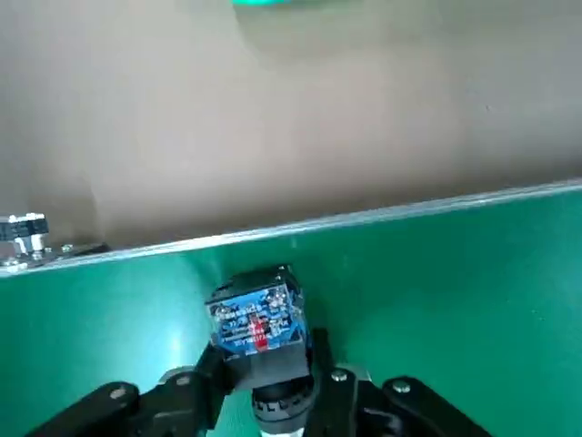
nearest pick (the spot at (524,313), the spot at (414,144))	the spot at (524,313)
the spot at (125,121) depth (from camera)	9.0 in
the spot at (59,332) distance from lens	6.8 in
